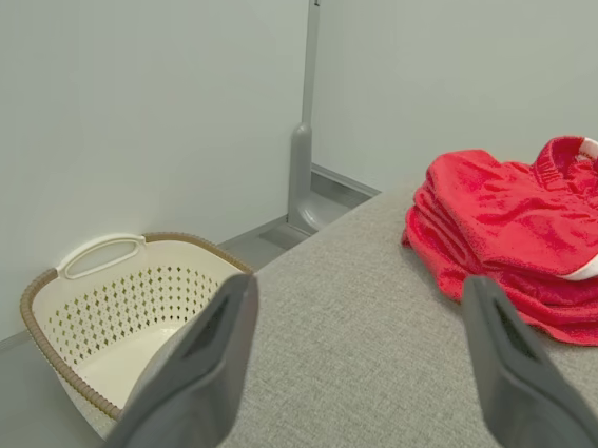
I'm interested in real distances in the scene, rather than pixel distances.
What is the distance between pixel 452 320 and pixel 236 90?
534 millimetres

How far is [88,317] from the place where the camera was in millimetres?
668

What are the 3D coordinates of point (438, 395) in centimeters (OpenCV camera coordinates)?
(7.0, 8.7, 24.9)

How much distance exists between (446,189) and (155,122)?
1.428ft

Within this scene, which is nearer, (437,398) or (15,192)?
(437,398)

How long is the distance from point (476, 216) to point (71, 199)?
467 mm

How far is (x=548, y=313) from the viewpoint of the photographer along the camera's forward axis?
0.270 metres

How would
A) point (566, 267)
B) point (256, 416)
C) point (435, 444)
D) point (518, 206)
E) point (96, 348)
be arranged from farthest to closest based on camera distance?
1. point (96, 348)
2. point (518, 206)
3. point (566, 267)
4. point (256, 416)
5. point (435, 444)

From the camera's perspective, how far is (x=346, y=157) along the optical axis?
1.102m

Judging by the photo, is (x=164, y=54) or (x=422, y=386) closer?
(x=422, y=386)

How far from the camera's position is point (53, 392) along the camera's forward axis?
1.961 feet

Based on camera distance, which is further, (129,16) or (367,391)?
(129,16)

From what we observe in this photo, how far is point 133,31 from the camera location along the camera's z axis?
1.955ft

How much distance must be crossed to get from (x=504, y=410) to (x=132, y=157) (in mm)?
633

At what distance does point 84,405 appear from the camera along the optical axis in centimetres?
51.5

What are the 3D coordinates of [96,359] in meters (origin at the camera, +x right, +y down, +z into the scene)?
(-0.265, 0.179, 0.686)

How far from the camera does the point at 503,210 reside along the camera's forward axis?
1.097 feet

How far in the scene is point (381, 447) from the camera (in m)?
0.229

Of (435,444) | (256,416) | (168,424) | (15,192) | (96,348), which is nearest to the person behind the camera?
(168,424)

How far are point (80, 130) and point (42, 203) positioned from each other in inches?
3.59

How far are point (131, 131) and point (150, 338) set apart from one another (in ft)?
0.949

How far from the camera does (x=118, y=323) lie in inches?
27.80

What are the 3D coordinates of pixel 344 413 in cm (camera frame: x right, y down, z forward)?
(2.2, 9.3, 24.5)
